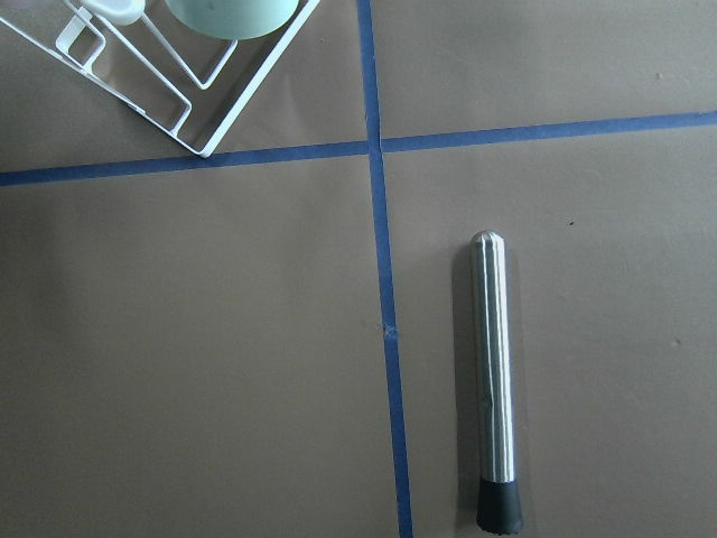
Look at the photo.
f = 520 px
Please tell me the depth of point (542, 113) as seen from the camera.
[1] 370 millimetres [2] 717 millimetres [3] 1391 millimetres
[1] 370 millimetres
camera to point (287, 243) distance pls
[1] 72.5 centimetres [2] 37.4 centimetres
[2] 37.4 centimetres
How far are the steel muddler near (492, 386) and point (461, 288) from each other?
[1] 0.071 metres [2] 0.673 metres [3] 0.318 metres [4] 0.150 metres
[1] 0.071 metres
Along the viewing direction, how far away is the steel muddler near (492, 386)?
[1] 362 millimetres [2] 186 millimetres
[1] 362 millimetres
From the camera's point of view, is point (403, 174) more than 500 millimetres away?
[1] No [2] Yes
[1] No
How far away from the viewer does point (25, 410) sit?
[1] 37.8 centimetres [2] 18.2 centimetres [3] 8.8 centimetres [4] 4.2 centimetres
[1] 37.8 centimetres
